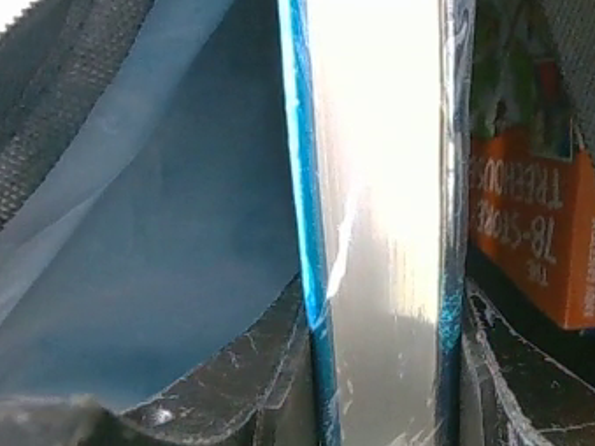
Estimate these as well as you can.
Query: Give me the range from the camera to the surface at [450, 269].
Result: 102 millimeters, roughly.
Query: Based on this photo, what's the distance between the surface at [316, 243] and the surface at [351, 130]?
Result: Somewhere around 18 millimeters.
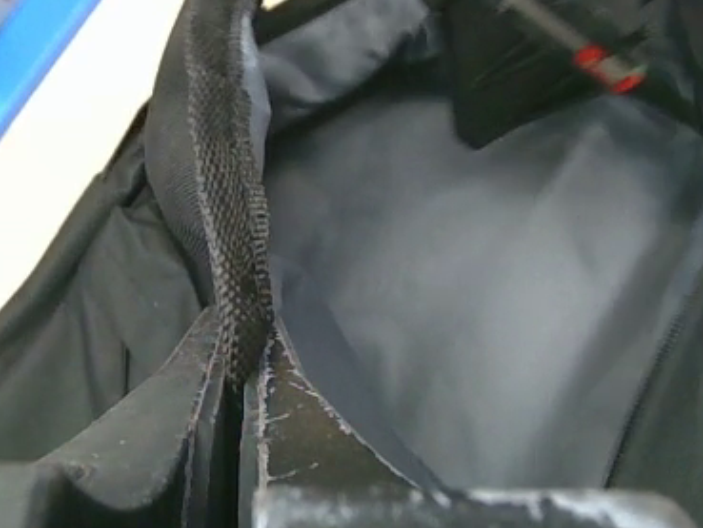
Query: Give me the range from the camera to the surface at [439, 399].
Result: 344 millimeters, roughly.
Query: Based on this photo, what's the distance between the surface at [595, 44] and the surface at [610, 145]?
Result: Somewhere around 127 millimeters.
